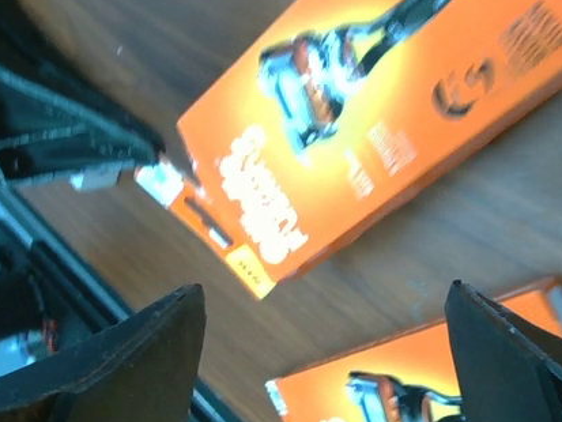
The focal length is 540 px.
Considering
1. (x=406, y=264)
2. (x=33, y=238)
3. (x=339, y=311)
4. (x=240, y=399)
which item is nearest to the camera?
(x=406, y=264)

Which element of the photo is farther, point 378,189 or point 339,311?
point 339,311

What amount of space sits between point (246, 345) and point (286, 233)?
0.472ft

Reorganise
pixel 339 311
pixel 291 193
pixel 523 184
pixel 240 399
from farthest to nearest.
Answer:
pixel 240 399, pixel 339 311, pixel 291 193, pixel 523 184

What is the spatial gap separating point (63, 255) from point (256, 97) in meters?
0.339

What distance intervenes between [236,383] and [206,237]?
0.149 metres

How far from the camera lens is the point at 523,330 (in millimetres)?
101

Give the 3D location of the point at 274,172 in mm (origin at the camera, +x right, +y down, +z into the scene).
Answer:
(-3, -18, 261)

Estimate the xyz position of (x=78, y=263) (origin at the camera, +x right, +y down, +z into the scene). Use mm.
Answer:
(-186, 49, 508)

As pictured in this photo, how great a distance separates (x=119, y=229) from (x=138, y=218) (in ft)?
0.101

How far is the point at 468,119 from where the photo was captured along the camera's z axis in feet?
0.685

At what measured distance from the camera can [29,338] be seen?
0.551m

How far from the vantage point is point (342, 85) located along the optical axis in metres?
0.238

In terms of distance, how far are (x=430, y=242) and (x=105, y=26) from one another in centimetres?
29.7

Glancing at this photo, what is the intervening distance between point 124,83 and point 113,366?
0.355m

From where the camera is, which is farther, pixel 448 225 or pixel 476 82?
pixel 448 225

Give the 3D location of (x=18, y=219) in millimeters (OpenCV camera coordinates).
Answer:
(-267, 10, 569)

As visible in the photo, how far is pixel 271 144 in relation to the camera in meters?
0.260

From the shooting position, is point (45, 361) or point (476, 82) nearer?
point (45, 361)

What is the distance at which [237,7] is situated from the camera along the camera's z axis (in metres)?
0.326

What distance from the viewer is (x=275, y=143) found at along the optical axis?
0.850ft

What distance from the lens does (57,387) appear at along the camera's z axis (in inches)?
3.11

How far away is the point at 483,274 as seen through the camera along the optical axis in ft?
0.823
